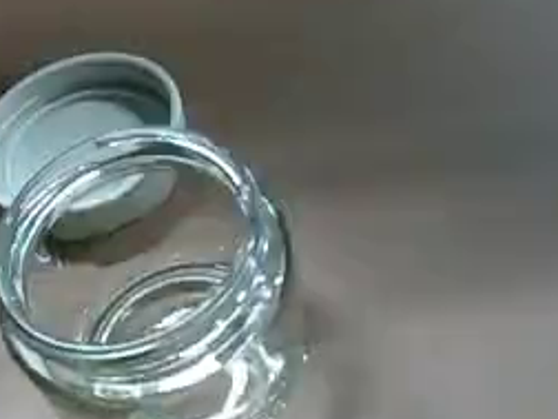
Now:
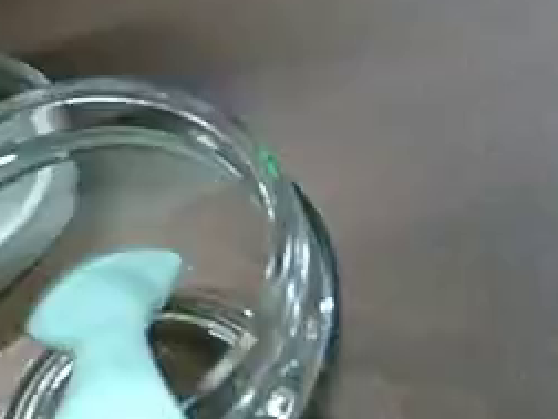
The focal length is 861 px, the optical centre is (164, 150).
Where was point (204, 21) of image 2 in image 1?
[295, 52]
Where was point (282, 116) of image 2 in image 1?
[333, 135]
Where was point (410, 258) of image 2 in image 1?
[392, 250]
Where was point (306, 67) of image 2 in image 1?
[360, 100]
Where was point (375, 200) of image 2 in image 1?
[380, 206]
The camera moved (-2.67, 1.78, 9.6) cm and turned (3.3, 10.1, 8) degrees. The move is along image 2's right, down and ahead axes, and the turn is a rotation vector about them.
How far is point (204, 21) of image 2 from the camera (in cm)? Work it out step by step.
Match in image 1: (295, 52)
Lens distortion: small
Without the rotation = (295, 52) rotated by (-3.3, -10.1, -8) degrees = (131, 96)
Shift in y = 96 - 21 = 75 px
Pixels from centre = 96 - 150 = -54 px
Depth = (focal length * move down - pixels from centre * move ahead) / shift = (861 * 1.78 - (-54) * 9.6) / 75 = (1532.58 - (-518.4)) / 75 = 2050.98 / 75 = 27.3 cm
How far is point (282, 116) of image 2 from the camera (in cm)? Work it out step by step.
Match in image 1: (333, 135)
Lens distortion: small
Without the rotation = (333, 135) rotated by (-3.3, -10.1, -8) degrees = (179, 172)
Shift in x = 179 - 282 = -103 px
Pixels from centre = 179 - 164 = 15 px
Depth = (focal length * move right - pixels from centre * move ahead) / shift = (861 * (-2.67) - 15 * 9.6) / (-103) = (-2298.87 - 144) / (-103) = -2442.87 / (-103) = 23.7 cm
